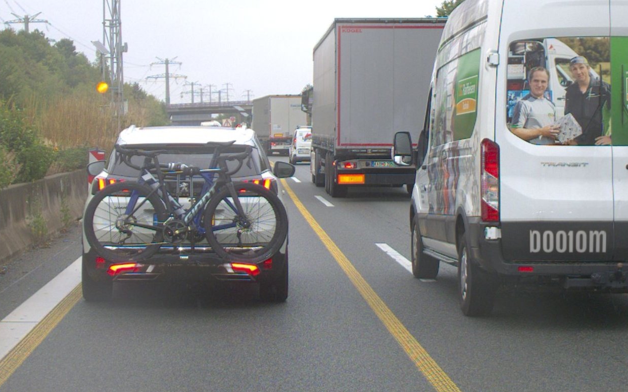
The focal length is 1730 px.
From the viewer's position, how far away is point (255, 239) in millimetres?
14306

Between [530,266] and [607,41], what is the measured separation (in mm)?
1749

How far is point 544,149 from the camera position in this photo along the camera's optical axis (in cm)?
1291

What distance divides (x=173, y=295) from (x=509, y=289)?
2.63 m

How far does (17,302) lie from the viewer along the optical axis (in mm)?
15190

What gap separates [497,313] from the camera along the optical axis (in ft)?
44.9

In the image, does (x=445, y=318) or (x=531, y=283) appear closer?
(x=531, y=283)

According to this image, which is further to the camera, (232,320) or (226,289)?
(226,289)

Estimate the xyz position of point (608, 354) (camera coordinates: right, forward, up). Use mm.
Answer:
(2036, 12093, -1092)

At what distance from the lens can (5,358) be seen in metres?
11.5

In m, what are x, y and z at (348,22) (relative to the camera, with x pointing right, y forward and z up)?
(0.74, 37.06, 3.70)

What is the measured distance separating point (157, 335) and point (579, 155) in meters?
3.44

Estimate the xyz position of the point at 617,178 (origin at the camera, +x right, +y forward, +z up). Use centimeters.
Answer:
(224, 1286, 13)

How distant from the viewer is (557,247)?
41.0 feet

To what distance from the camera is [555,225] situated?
1286 centimetres

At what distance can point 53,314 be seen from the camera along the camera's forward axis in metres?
14.3

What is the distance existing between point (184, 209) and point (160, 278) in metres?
0.58

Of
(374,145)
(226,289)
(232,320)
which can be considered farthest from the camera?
(374,145)

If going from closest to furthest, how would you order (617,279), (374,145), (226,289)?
(617,279) → (226,289) → (374,145)

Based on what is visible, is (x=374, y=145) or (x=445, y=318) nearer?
(x=445, y=318)

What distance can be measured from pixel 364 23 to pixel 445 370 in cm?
2636

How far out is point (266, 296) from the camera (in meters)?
13.8

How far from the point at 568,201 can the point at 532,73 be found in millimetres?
983
